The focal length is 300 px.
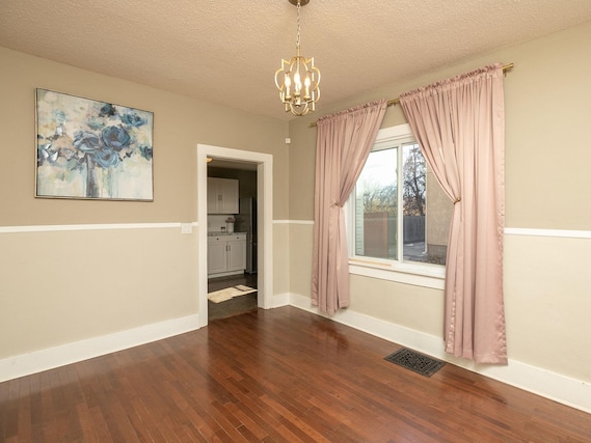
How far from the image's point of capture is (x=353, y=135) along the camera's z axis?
136 inches

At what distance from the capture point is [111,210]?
3.08 m

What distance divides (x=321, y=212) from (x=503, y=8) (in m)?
2.50

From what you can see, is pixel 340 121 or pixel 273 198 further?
pixel 273 198

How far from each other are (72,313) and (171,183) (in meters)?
1.56

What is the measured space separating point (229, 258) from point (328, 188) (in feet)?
12.0

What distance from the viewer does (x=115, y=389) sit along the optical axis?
2412 mm

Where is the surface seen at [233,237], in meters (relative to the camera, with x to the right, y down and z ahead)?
(-1.37, 0.34, 6.78)

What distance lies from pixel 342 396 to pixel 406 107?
2.67m

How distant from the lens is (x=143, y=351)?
308 centimetres

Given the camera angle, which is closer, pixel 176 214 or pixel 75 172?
pixel 75 172

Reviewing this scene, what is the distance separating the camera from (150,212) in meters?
3.32

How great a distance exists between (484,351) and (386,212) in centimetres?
162

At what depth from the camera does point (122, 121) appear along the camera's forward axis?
3.11 meters

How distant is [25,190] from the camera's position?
266 centimetres

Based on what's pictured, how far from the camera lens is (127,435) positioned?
6.27ft

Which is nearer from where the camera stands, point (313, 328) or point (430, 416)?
point (430, 416)

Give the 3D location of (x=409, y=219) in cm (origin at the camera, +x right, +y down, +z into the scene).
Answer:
(123, -2, 321)

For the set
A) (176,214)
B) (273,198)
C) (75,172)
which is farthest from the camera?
(273,198)

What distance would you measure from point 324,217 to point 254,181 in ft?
13.6

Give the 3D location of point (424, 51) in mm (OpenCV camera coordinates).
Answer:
(1079, -1423, 2506)

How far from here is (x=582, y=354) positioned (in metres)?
2.09

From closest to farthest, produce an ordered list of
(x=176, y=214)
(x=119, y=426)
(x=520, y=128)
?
(x=119, y=426) < (x=520, y=128) < (x=176, y=214)
